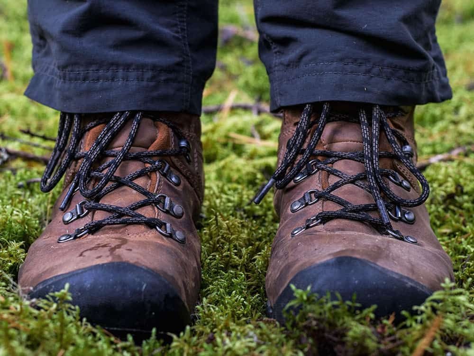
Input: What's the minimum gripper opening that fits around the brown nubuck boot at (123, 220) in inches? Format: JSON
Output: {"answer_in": 3.8}
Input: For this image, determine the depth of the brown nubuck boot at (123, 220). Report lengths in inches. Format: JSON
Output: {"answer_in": 19.8}
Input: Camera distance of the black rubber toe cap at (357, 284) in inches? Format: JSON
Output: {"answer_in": 17.5}
